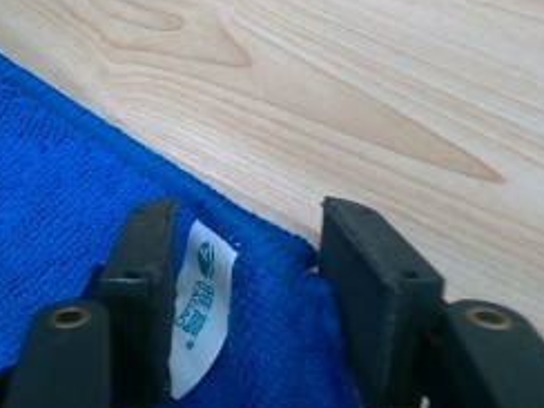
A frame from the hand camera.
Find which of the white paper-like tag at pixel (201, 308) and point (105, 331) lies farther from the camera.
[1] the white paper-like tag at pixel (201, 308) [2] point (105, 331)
1
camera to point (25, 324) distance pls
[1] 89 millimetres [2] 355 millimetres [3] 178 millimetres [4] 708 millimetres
1
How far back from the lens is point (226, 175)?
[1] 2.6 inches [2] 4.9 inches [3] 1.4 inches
2
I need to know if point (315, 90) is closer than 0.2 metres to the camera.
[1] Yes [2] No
1
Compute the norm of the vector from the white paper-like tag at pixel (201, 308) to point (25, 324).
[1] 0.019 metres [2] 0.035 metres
2
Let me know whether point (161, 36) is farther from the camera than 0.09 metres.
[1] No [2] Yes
2
